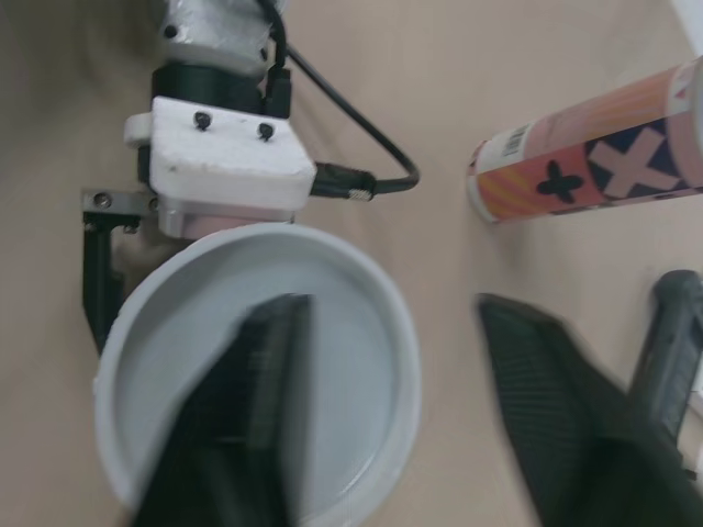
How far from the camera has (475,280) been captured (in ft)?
1.088

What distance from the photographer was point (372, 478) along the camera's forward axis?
101 millimetres

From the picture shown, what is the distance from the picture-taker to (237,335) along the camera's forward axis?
0.235 feet

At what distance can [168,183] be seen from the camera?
124 millimetres

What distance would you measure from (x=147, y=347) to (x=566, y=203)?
0.853ft

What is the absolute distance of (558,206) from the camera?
278 millimetres

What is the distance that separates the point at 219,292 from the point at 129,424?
33 mm

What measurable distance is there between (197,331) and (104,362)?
0.022m

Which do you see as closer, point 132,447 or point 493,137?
point 132,447

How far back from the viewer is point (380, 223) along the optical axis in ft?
0.952

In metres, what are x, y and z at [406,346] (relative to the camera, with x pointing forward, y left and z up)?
(0.109, -0.014, -0.020)

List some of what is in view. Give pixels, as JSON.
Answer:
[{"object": "white lid", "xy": [330, 362]}]

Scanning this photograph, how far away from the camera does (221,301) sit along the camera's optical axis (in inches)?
4.06

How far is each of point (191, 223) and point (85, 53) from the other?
14.3cm

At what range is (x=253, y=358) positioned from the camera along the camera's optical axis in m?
0.067

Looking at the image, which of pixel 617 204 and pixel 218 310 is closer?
pixel 218 310

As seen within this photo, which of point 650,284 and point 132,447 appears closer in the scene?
point 132,447

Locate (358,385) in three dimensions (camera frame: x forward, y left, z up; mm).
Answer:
(108, -2, -30)
